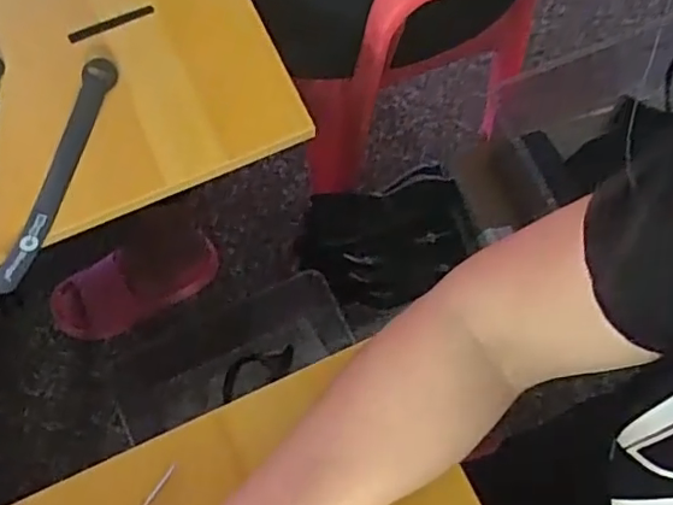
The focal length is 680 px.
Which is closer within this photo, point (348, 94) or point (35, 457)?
point (348, 94)

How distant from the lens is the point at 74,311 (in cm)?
93.4

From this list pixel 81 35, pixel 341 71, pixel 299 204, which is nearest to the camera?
pixel 81 35

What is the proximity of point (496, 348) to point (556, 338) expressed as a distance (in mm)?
31

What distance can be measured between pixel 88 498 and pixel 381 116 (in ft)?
2.797

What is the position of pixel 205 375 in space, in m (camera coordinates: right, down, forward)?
(-0.196, 0.183, 0.995)

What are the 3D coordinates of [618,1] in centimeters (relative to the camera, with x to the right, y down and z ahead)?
(51.2, -45.8, 127.8)

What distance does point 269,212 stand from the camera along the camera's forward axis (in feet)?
3.511

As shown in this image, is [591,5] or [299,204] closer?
[299,204]

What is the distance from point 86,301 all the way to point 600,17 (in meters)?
1.035

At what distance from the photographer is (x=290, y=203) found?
107.6cm

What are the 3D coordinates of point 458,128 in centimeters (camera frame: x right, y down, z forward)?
(20.7, -21.4, 118.3)

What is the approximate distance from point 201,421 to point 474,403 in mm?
164

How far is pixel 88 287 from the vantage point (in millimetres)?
926

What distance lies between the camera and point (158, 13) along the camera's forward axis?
0.544m

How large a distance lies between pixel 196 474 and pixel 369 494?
106 mm

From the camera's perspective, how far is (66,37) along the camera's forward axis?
53.4 cm

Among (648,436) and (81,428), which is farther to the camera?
(81,428)

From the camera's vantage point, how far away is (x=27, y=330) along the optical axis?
0.967m

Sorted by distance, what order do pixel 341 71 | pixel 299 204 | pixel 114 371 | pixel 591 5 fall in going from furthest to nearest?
pixel 591 5
pixel 299 204
pixel 114 371
pixel 341 71

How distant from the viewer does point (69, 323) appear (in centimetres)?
94.2

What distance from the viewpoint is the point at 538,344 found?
0.373m

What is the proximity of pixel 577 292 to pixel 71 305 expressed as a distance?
757mm
